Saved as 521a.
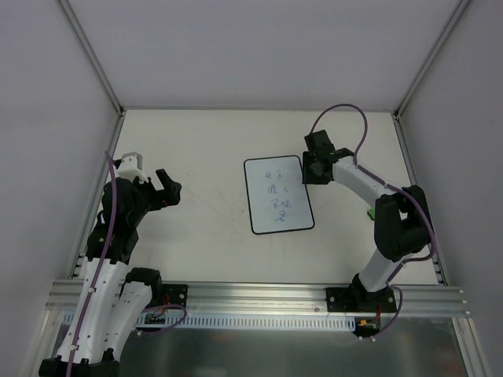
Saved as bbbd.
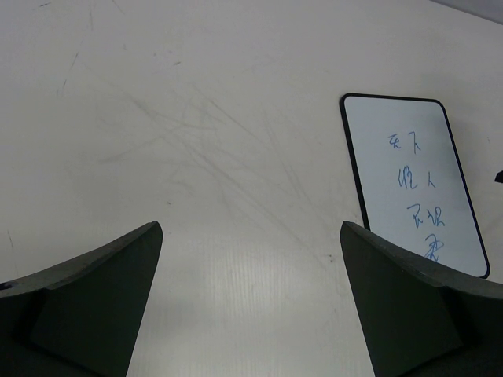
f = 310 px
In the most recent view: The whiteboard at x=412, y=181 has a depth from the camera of 45.9 centimetres.
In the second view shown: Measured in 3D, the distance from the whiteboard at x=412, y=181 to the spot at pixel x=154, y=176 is 36.7 centimetres.
